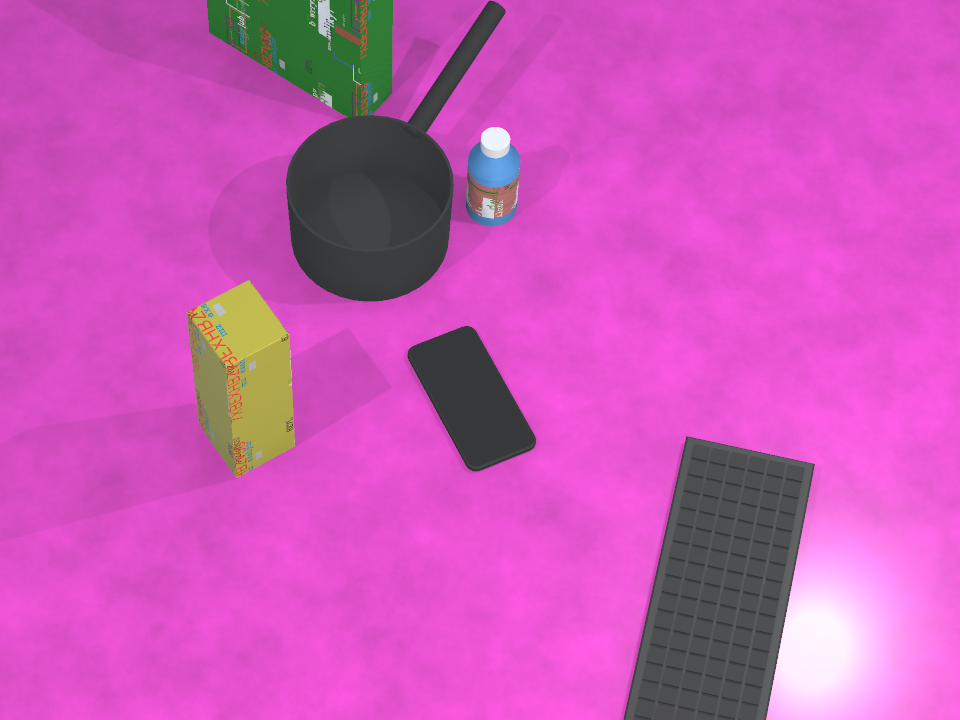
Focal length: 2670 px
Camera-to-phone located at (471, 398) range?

The photo places the phone located at (471, 398) at a depth of 2.67 m.

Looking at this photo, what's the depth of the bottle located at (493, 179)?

The z-distance from the camera to the bottle located at (493, 179) is 2.72 m.

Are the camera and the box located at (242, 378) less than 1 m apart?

no

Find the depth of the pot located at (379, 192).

In this image, the depth of the pot located at (379, 192) is roughly 2.81 m.

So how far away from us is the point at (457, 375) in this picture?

Seen from the camera, the point at (457, 375) lies at a depth of 2.69 m.

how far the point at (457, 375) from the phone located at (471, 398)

The direct distance between the point at (457, 375) and the phone located at (471, 398) works out to 0.03 m.

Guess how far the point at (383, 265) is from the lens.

The estimated depth of the point at (383, 265) from the camera is 2.68 m.

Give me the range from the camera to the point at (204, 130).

From the viewpoint of this photo, the point at (204, 130) is 2.85 m away.

